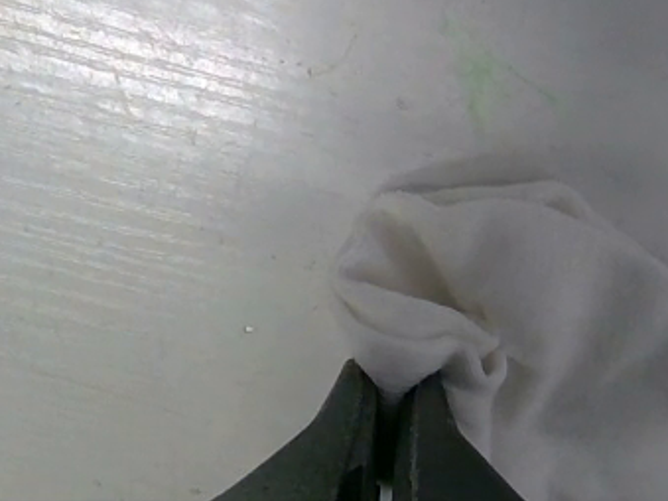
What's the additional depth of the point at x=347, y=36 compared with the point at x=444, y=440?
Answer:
2.9 cm.
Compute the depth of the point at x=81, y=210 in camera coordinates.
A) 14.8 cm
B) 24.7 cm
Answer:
A
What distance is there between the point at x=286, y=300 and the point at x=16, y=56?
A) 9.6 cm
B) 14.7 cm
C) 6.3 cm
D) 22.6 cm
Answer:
C
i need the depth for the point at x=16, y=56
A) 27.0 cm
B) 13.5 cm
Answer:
B
